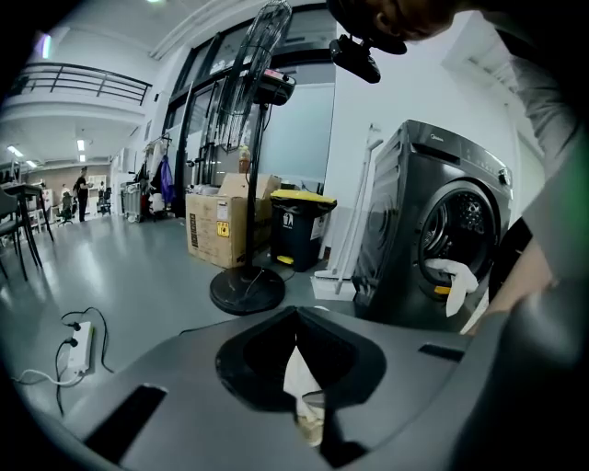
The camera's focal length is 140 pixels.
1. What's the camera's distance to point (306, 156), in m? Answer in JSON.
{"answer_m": 1.39}
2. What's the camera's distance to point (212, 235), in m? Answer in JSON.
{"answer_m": 0.84}
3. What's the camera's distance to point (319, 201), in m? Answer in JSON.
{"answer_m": 0.83}
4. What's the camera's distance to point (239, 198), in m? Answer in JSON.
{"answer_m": 0.79}
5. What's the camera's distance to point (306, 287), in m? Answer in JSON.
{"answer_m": 0.83}
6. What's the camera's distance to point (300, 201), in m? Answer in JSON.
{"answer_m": 0.82}
